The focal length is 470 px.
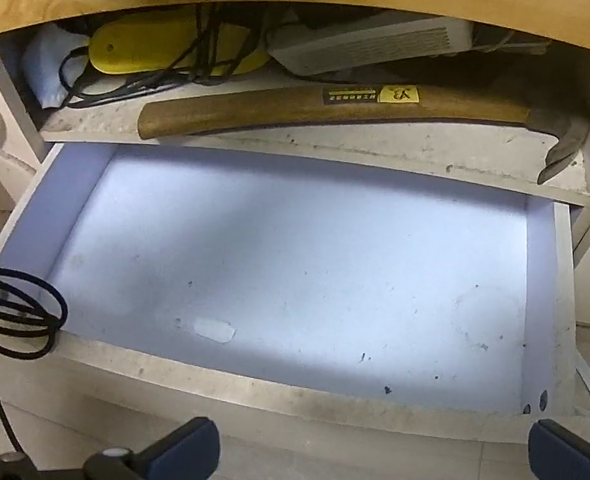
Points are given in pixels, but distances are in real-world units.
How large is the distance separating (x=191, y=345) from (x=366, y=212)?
17.4 centimetres

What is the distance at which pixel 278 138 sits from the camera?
0.328 meters

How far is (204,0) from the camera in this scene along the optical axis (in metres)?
0.230

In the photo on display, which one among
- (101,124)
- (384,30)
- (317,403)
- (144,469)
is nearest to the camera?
(144,469)

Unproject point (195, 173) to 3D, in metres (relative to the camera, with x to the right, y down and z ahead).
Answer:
(-0.092, -0.062, 0.436)

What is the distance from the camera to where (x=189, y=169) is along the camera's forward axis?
0.440 meters

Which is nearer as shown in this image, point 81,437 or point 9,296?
point 9,296

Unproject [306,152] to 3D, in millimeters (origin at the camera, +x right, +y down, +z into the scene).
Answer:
(7, -60, 327)

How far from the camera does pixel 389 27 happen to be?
297 millimetres

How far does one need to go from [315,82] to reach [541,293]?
9.05 inches

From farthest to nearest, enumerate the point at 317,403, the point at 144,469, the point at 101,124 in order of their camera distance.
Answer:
the point at 101,124, the point at 317,403, the point at 144,469

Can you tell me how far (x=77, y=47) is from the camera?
354 millimetres

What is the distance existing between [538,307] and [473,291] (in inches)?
2.16

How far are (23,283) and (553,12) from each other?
16.15 inches

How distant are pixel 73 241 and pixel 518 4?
1.284 ft

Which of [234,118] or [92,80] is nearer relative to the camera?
[234,118]

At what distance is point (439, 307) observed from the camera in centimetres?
33.6

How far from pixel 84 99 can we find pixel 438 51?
0.295 metres

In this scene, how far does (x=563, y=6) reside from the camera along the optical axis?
0.175 meters

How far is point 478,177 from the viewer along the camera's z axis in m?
0.300

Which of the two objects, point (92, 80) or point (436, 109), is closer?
point (436, 109)

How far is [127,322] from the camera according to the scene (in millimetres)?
358

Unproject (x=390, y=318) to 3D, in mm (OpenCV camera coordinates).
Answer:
(68, 56, 335)
